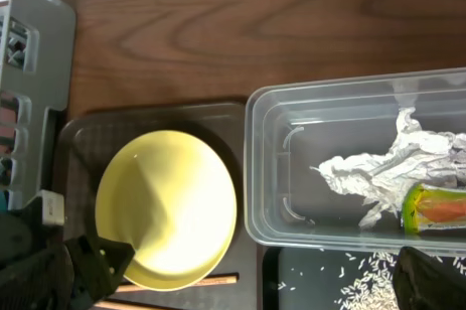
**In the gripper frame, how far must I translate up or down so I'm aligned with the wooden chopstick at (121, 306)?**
Down by 265 mm

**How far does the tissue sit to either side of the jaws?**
Right by 190 mm

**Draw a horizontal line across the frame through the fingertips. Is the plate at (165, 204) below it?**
No

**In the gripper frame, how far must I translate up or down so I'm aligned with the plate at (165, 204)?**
Down by 152 mm

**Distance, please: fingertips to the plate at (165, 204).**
319 mm

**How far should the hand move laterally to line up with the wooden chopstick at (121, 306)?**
Left by 134 mm

